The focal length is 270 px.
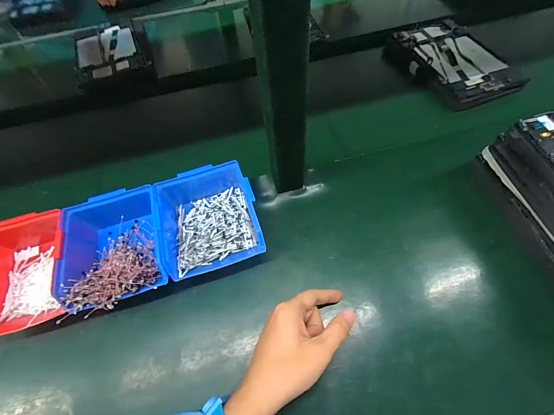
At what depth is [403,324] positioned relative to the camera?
0.325 m

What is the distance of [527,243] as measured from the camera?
0.352 m

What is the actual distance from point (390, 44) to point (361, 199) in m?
0.416

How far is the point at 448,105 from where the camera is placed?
0.505 m

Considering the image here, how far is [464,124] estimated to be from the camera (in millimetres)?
467

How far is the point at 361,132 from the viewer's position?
0.493 meters

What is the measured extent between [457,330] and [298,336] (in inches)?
7.91

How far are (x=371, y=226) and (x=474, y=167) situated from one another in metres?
0.181

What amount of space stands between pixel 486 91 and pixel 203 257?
0.563 m

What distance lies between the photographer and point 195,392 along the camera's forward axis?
12.03 inches

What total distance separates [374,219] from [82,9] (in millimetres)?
1052

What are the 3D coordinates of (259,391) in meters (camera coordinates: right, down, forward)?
(-0.015, 0.160, 0.238)

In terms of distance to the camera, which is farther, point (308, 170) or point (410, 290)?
point (308, 170)

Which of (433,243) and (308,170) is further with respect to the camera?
(308,170)

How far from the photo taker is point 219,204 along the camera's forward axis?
16.27 inches

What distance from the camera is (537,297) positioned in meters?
0.332

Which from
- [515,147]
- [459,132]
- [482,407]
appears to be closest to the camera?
[482,407]

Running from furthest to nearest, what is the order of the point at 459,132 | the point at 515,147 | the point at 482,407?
the point at 459,132 > the point at 515,147 > the point at 482,407

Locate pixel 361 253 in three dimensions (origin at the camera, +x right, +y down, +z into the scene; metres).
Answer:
(0.117, 0.064, 0.378)

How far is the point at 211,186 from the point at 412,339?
34.4 centimetres

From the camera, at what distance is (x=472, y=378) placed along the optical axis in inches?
11.71

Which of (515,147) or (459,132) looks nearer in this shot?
(515,147)

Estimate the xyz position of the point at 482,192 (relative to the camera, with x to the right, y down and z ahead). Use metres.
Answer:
(0.295, -0.022, 0.392)
